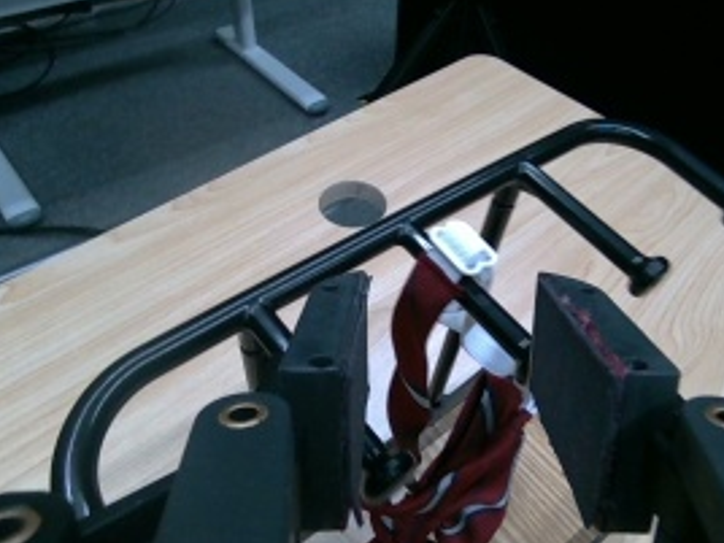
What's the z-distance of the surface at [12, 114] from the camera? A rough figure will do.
1522mm
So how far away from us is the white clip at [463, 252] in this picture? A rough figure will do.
137mm
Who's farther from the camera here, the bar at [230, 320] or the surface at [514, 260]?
The surface at [514, 260]
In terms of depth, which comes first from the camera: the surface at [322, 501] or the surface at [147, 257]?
The surface at [322, 501]
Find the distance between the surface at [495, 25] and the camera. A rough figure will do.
1436mm
